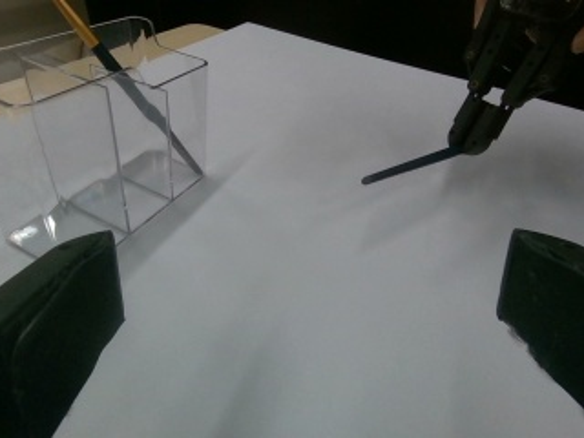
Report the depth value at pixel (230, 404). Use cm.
17.4
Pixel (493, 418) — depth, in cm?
18.9
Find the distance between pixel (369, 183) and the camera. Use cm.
31.4
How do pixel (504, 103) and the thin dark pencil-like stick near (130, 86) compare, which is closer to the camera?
thin dark pencil-like stick near (130, 86)
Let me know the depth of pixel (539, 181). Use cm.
36.4
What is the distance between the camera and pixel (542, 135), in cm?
43.8
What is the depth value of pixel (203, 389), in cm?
17.7
